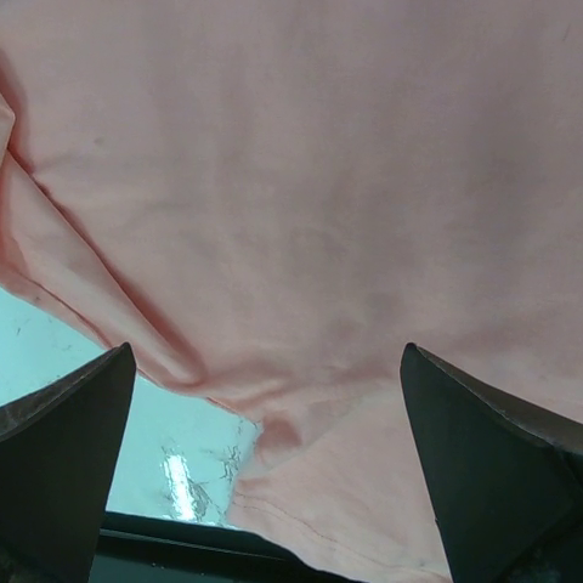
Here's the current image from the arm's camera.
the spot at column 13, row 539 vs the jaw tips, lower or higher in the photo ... lower
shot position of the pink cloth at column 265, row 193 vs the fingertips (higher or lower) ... higher
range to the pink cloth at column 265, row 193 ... 202 mm
